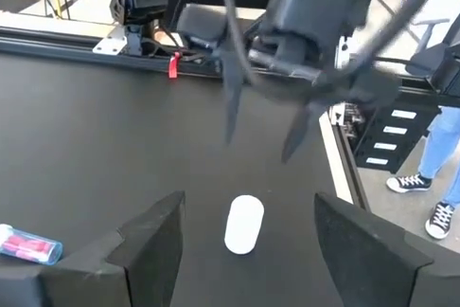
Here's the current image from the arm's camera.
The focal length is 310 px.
Prompt: Claim one: the white cap seen at column 0, row 233 sits left of the white bottle seen at column 244, row 220. Claim two: the white cap seen at column 0, row 233 sits right of the white bottle seen at column 244, row 220. Which claim is false, the second claim or the first claim?
Response: the second claim

Prompt: If the robot pushed the white bottle seen at column 244, row 220 sideways toward the white cap seen at column 0, row 233, would it push to the left or right, as seen by the camera?
Response: left

